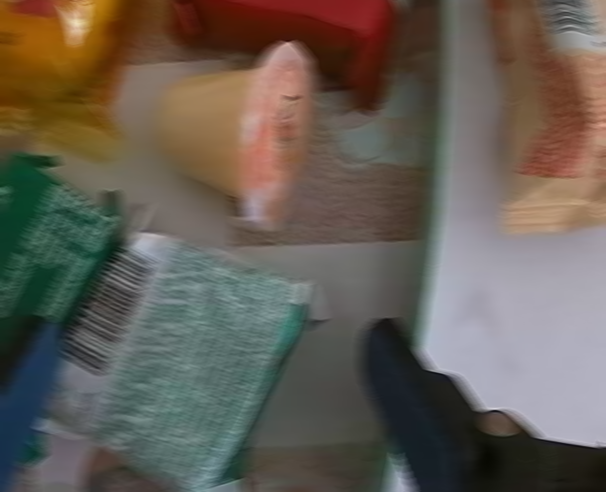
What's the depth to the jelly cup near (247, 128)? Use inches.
around 4.2 inches
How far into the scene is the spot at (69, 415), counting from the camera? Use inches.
around 4.3 inches
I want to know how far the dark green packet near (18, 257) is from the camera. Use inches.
around 4.5 inches
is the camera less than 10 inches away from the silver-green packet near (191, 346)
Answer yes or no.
yes
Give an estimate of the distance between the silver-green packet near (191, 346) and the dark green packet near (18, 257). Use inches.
around 2.0 inches
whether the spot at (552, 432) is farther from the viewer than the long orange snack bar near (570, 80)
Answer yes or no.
yes
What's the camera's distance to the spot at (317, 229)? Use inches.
around 5.9 inches
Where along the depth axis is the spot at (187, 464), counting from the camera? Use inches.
around 4.4 inches
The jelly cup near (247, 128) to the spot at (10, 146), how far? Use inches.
around 3.7 inches
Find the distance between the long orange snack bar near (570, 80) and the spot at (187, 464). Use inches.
around 5.6 inches
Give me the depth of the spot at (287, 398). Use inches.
around 5.6 inches
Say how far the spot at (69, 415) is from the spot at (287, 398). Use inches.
around 2.5 inches
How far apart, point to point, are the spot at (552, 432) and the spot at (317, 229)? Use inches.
around 4.3 inches
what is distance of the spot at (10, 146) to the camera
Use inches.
around 5.6 inches
